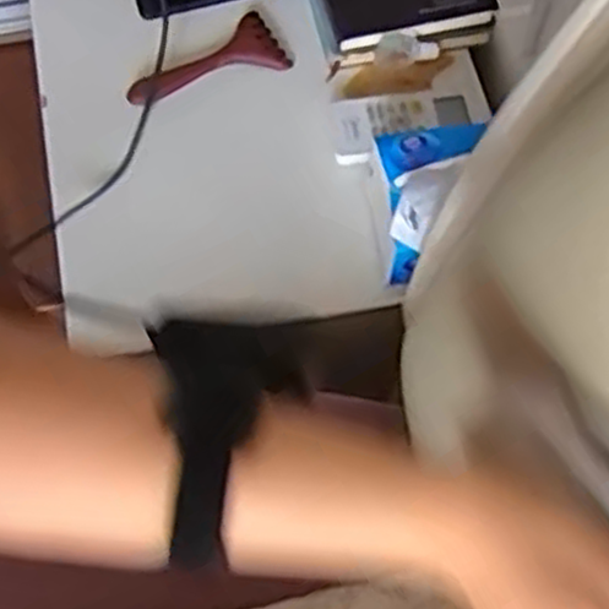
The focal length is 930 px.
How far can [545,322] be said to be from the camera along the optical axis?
38.0 cm

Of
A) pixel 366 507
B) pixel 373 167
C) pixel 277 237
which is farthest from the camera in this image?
pixel 277 237

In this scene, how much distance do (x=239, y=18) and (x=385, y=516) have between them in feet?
1.986

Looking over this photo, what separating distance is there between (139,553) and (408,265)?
1.270ft

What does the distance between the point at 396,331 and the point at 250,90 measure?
36.3 cm

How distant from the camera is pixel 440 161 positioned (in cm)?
67.6

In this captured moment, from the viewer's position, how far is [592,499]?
327mm

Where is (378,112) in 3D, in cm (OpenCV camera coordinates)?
(6.1, -16.0, 76.7)

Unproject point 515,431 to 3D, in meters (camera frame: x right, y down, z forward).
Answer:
(0.079, 0.048, 0.350)

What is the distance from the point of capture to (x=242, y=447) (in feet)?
1.075

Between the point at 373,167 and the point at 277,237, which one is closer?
the point at 373,167

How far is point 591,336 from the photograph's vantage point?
36.4 centimetres

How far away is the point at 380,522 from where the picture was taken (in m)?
0.323

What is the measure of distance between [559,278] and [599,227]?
0.028 metres

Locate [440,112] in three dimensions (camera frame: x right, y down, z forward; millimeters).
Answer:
(114, -161, 774)

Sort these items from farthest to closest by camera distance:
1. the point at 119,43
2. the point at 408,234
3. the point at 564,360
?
1. the point at 119,43
2. the point at 408,234
3. the point at 564,360

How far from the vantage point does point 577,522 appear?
317 mm

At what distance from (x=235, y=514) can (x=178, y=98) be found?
0.720 m

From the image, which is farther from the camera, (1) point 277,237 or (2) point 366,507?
(1) point 277,237

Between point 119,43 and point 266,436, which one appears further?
point 119,43

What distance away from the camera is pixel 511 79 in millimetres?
804

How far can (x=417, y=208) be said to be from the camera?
0.648m

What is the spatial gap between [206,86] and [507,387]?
665mm
